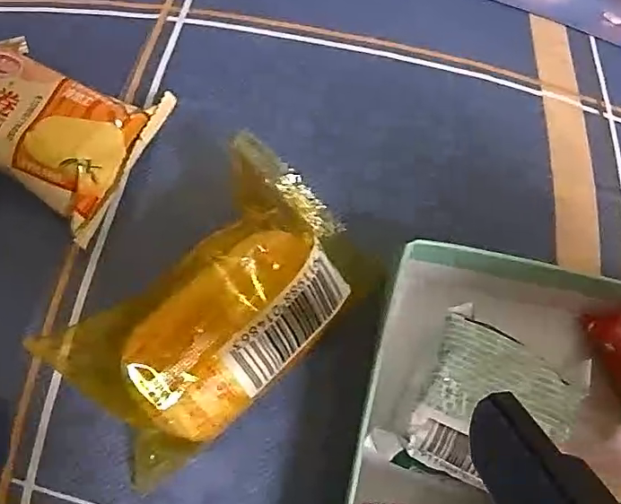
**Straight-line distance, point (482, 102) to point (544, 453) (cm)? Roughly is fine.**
Roughly 21 centimetres

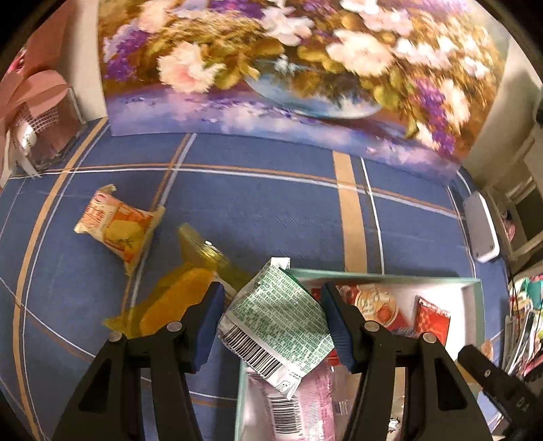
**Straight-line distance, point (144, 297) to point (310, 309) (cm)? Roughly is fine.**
Roughly 15 centimetres

